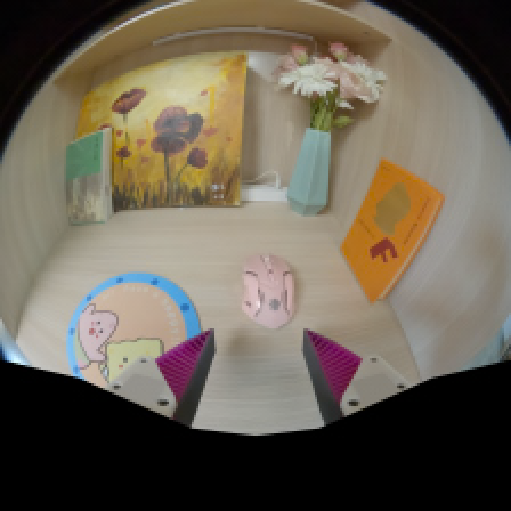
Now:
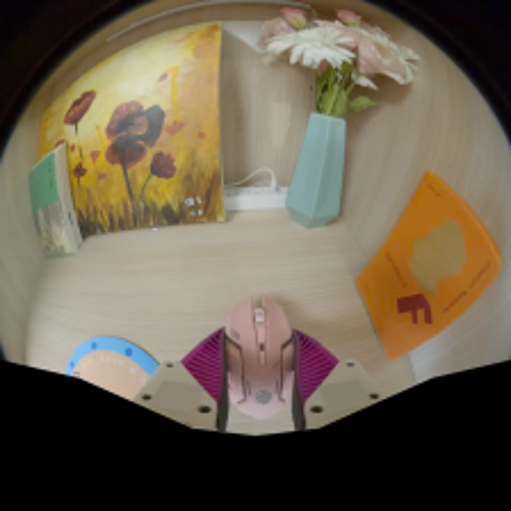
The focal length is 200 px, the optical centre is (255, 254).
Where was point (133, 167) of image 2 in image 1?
[173, 156]
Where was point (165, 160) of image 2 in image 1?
[199, 154]
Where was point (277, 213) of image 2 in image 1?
[279, 204]
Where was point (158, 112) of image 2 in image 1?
[198, 118]
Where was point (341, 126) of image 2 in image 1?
[327, 138]
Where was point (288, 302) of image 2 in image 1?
[286, 255]
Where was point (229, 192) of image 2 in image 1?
[243, 186]
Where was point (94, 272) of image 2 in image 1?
[126, 233]
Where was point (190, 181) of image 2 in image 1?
[217, 172]
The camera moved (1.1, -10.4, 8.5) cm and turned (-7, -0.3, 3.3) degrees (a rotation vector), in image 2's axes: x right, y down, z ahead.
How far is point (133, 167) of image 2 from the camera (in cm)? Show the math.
Same point in image 1: (173, 156)
Lens distortion: too large to triangulate
Depth by eye ≈ 26.1 cm
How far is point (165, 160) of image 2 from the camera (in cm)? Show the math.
Same point in image 1: (199, 154)
Lens distortion: too large to triangulate
Depth by eye ≈ 26.6 cm
